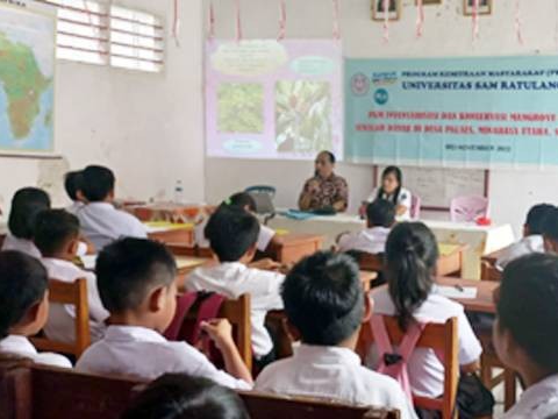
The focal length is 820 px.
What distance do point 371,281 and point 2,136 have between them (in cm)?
358

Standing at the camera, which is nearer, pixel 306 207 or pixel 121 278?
pixel 121 278

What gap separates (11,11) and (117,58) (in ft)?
4.00

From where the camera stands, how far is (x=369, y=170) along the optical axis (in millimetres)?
7241

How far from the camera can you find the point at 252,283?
2734mm

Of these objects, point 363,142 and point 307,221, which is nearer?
point 307,221

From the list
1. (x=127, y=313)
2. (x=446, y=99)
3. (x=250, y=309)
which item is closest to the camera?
(x=127, y=313)

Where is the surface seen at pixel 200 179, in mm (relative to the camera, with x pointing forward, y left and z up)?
(7990, 765, 289)

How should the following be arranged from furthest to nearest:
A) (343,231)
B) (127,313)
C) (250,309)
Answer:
(343,231)
(250,309)
(127,313)

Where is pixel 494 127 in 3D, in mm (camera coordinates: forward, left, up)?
(6650, -1747, 664)

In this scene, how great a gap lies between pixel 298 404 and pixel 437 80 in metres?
5.82

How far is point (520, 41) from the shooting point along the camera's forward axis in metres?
6.53

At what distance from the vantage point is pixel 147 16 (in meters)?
7.24

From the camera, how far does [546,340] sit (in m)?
1.45

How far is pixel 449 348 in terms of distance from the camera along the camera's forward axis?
2068mm

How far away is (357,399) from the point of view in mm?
1607

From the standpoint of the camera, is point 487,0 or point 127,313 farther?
point 487,0

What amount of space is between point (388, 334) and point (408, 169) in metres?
4.88

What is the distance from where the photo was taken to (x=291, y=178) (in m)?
7.57

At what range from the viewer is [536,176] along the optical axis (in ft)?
21.7

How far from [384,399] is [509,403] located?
1.74m

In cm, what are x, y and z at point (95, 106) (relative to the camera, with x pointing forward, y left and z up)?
(677, 151, 85)

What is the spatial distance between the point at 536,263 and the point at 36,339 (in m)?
1.79
